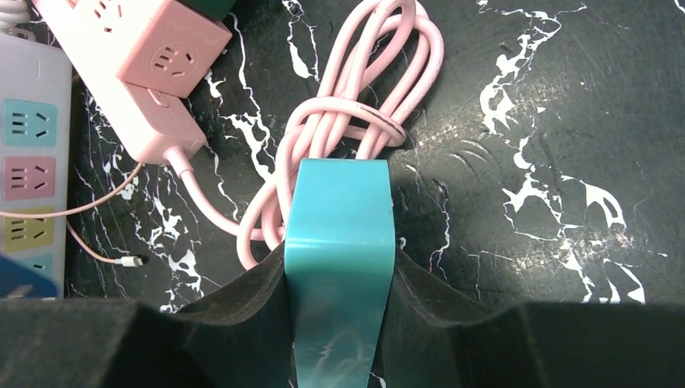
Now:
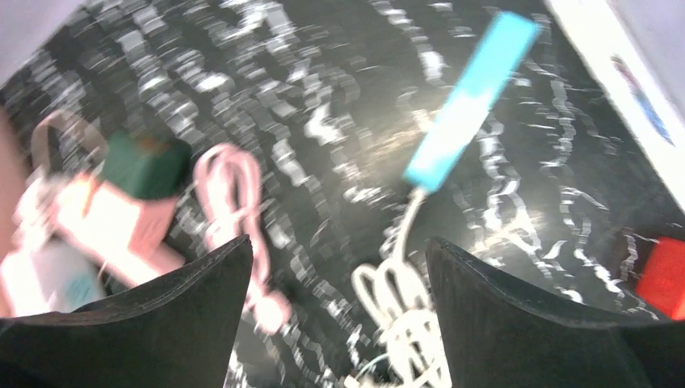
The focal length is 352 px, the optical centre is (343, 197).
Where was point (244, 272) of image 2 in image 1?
on the gripper
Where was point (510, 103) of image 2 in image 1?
out of view
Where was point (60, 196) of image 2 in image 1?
out of view
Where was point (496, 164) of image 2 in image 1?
out of view
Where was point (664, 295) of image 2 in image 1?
out of view
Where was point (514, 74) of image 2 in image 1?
out of view
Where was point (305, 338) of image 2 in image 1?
hidden
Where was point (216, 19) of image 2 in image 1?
out of view
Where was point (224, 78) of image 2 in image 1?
out of view
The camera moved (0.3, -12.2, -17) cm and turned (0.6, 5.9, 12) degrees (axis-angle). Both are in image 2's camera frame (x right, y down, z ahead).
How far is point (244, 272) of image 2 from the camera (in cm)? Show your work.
Match in image 1: it moves with the camera, so can't triangulate
Depth ≈ 13.5 cm
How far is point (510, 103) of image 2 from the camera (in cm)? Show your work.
Match in image 1: out of view, so can't triangulate
Depth ≈ 32.8 cm
